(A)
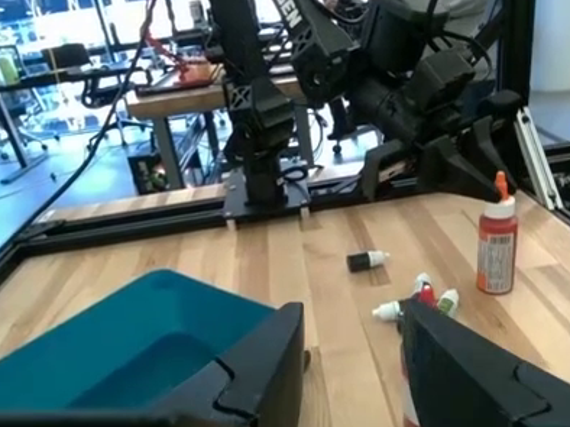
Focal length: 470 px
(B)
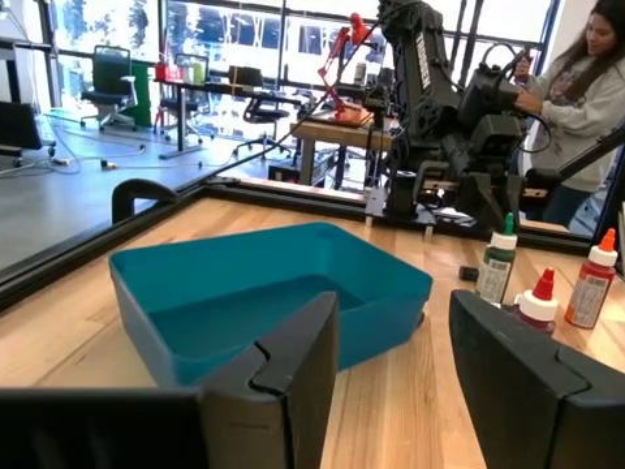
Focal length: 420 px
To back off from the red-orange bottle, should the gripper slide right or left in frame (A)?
left

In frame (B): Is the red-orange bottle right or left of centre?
right

